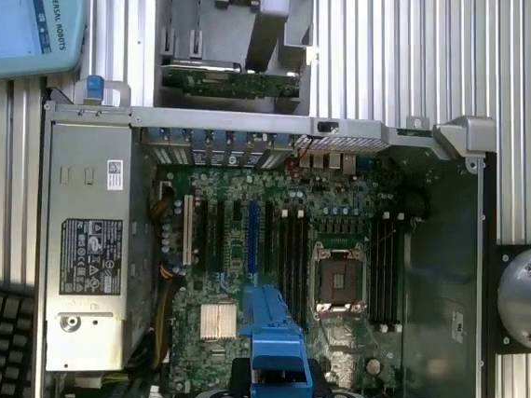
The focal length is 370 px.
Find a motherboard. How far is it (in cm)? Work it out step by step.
Location: (307, 227)
Opposite edges: (165, 273), (399, 273)
Size in pixels = 399 − 165 = 234 px
Real size ≈ 30.6 cm
Distance from the camera = focal length × real size / size in pixels = 370 × 30.6 / 234 = 48.4 cm
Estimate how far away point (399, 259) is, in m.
0.493
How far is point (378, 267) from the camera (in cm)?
48.9
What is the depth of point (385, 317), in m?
0.487
